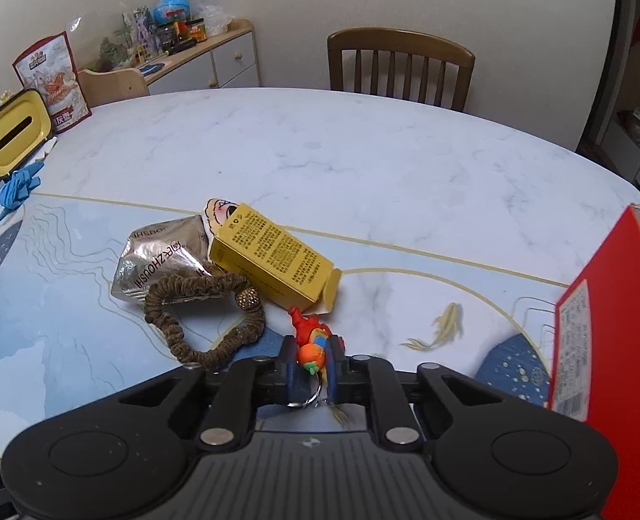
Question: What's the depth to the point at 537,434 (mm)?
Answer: 48 millimeters

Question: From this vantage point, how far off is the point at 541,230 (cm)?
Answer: 25.1 centimeters

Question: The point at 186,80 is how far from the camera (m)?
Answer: 0.660 meters

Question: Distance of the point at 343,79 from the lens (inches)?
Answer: 36.1 inches

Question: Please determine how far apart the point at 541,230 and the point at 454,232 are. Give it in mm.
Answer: 101 millimeters

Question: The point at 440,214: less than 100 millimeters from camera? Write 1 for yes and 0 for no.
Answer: 0

